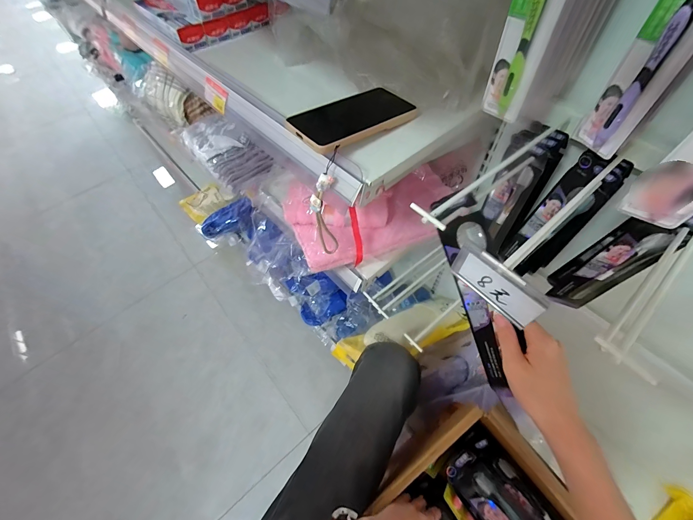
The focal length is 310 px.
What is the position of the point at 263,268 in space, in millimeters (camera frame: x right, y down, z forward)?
(-265, 28, 978)

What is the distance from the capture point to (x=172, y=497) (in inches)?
34.95

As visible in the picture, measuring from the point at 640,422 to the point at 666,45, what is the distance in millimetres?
971

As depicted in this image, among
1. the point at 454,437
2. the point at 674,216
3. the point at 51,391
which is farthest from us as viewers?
the point at 51,391

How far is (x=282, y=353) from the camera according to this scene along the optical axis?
1037mm

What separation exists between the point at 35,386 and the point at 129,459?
0.426 m

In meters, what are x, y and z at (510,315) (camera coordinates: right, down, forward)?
(0.140, 0.047, 0.262)

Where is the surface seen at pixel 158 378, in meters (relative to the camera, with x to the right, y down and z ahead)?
(-0.636, 0.399, 1.039)

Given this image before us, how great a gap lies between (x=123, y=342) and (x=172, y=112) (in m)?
0.834

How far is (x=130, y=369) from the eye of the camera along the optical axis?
3.488 feet

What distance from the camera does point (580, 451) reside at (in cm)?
25.4

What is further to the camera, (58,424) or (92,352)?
(92,352)

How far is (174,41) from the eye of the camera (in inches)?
22.19

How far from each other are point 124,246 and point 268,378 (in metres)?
0.877

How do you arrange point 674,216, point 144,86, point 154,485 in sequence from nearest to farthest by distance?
point 674,216
point 144,86
point 154,485

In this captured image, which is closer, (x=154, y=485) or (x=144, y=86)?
(x=144, y=86)

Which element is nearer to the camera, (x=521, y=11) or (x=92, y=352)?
(x=521, y=11)

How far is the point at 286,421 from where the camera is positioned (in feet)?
3.140

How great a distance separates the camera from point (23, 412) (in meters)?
0.981

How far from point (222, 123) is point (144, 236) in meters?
0.913

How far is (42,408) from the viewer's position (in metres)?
0.990

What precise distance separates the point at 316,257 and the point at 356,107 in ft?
0.809

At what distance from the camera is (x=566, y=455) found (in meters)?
0.257
